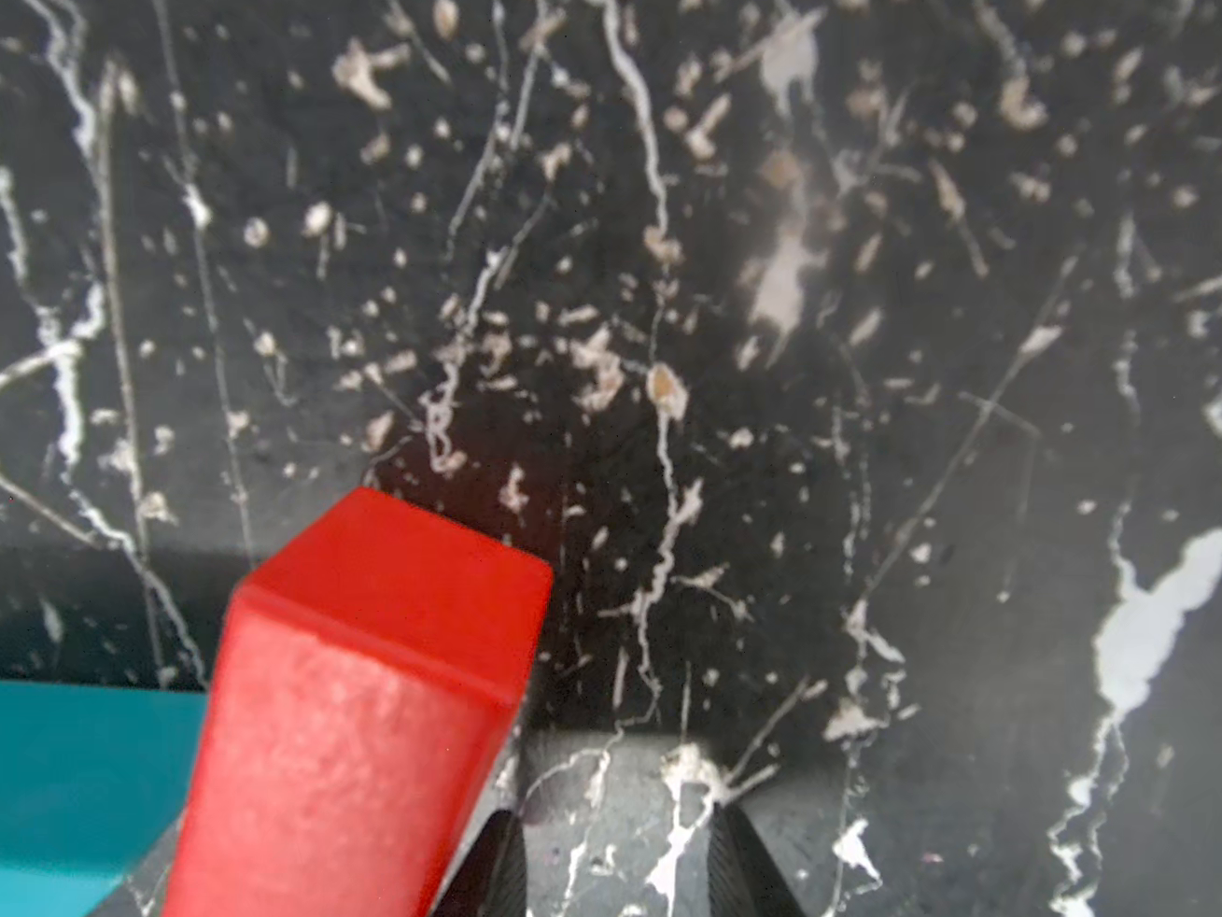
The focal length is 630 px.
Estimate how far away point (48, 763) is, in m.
0.080
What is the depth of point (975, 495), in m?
0.083
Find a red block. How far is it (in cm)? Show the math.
Pixel: (381, 630)
Edge pixels: (204, 727), (469, 812)
Apparent size = sqrt((469 - 204)^2 + (812 - 727)^2) = 278 px
Actual size ≈ 2.7 cm
Depth = focal length * actual size / apparent size = 630 * 2.7 / 278 = 6.1 cm
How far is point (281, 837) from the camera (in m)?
0.064
